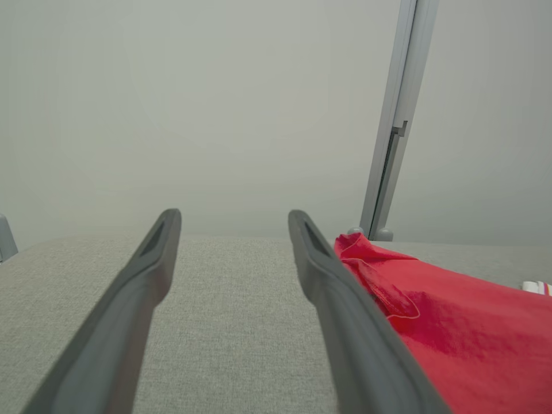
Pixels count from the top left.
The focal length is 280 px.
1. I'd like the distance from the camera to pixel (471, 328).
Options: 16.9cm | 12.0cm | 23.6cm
23.6cm
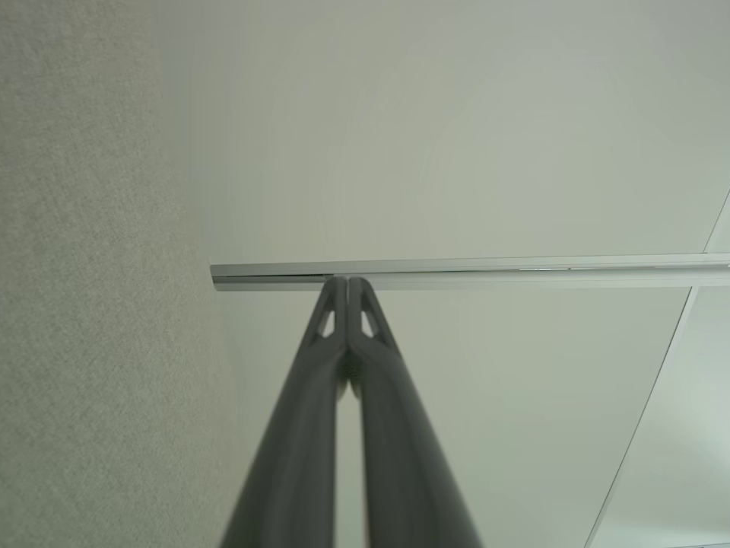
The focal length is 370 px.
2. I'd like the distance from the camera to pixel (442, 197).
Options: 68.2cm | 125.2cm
68.2cm
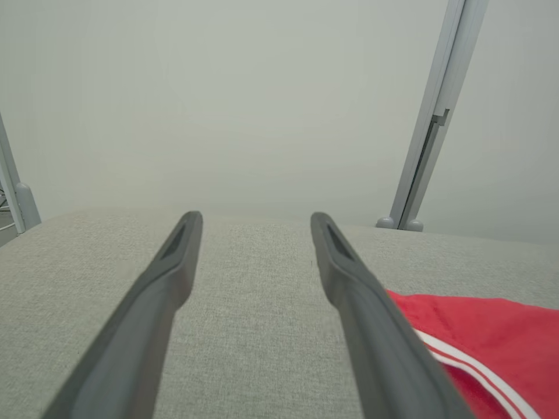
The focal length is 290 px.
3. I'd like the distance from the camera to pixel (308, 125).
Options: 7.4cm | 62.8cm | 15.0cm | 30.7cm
62.8cm
